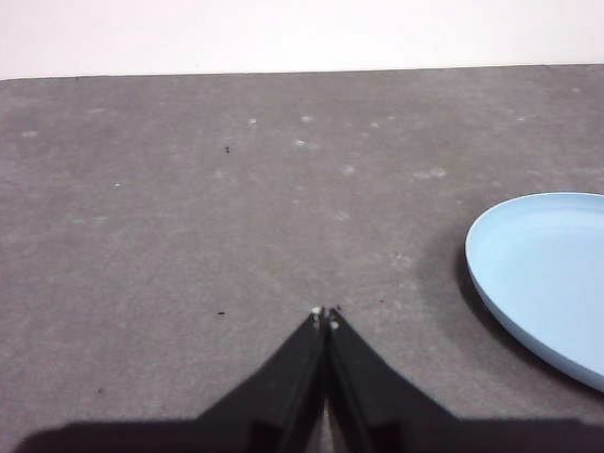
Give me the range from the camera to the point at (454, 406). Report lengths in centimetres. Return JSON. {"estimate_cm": 25.0}
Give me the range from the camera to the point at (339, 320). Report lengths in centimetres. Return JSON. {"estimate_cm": 12.2}
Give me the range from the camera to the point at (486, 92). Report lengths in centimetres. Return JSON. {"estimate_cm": 68.3}
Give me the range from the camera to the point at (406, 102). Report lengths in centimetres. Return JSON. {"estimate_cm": 65.0}
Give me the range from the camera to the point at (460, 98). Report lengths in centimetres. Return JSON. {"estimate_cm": 66.4}
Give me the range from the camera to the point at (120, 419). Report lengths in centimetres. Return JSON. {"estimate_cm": 24.6}
